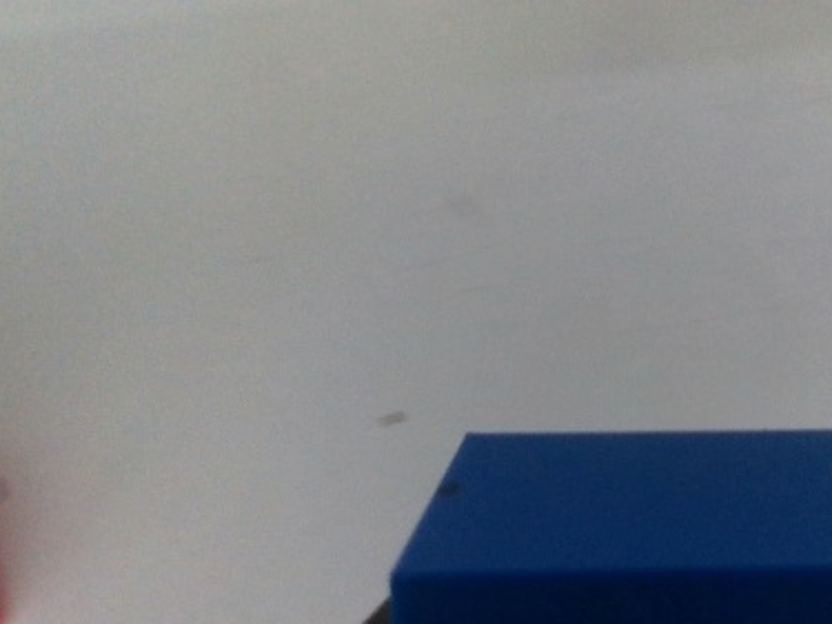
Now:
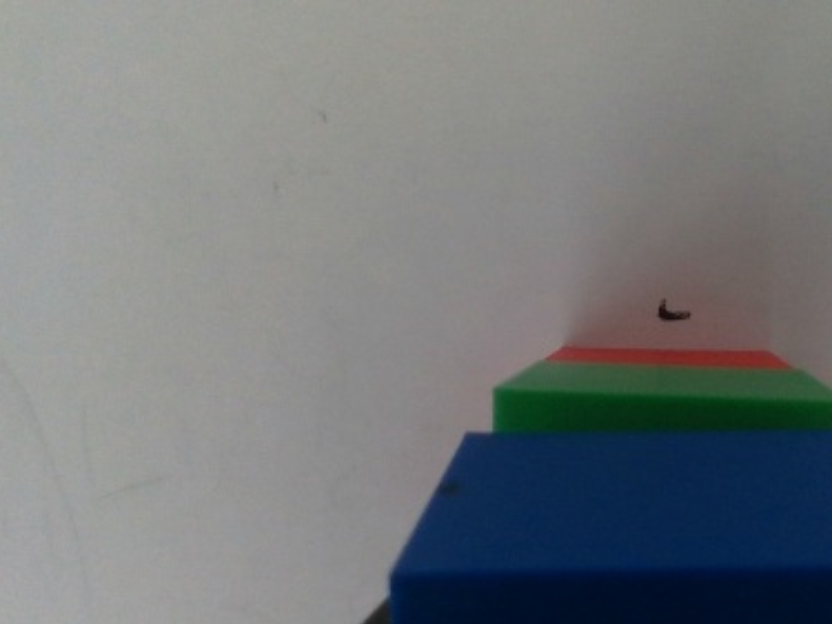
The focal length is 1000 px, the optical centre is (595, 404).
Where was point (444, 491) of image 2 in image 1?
on the gripper
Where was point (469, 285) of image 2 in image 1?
out of view
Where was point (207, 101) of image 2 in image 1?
out of view
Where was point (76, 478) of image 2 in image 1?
out of view
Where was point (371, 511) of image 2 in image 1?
out of view
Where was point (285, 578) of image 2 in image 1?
out of view
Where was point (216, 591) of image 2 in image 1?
out of view
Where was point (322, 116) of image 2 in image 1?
out of view
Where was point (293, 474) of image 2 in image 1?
out of view
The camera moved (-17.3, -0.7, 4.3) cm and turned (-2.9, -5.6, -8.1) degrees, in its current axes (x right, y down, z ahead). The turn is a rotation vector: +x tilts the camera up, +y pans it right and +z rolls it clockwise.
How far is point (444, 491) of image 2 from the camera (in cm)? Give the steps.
Same point in image 1: it moves with the camera, so can't triangulate
Depth by eye ≈ 10.8 cm
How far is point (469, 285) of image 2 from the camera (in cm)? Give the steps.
Same point in image 1: out of view, so can't triangulate
Depth by eye ≈ 23.7 cm
